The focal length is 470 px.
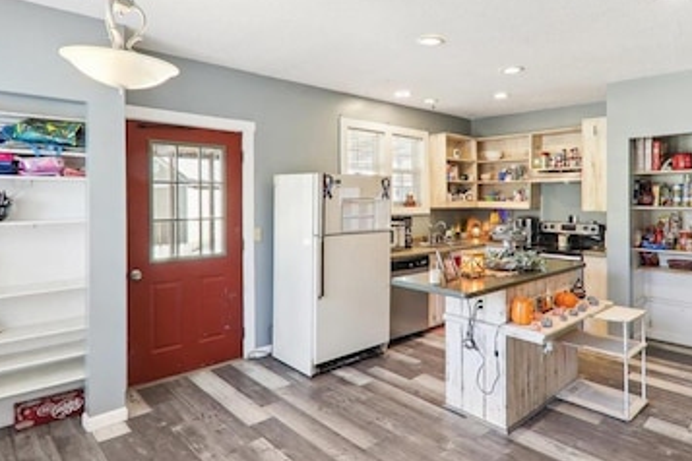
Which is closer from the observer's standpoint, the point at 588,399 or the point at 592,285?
the point at 588,399

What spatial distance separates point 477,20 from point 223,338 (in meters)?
3.21

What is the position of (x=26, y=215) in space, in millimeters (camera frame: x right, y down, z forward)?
(-1974, -112, 3175)

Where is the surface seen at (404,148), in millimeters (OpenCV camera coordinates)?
(737, -1014, 5586)

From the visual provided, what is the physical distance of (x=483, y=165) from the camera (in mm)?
6236

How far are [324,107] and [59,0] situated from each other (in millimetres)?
2397

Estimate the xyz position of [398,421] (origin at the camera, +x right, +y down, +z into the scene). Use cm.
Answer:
(37, 122, 315)

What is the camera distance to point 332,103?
474 cm

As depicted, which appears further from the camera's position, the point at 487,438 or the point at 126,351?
the point at 126,351

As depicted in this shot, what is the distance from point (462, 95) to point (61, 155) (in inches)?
141

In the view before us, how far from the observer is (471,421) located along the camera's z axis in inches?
122

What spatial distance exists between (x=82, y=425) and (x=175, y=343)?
2.83ft

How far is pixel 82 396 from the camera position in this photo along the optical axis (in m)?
3.33

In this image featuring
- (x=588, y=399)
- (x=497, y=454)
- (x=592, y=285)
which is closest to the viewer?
(x=497, y=454)

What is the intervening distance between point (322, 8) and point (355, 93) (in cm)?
221

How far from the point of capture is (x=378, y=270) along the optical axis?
4.37 meters

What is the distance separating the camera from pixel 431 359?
427cm

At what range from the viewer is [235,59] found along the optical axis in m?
3.75

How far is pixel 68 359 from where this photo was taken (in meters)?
3.34

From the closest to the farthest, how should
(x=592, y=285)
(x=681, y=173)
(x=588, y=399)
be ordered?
1. (x=588, y=399)
2. (x=681, y=173)
3. (x=592, y=285)

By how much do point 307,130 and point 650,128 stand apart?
3111 millimetres

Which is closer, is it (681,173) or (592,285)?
(681,173)

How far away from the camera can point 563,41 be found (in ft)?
9.98
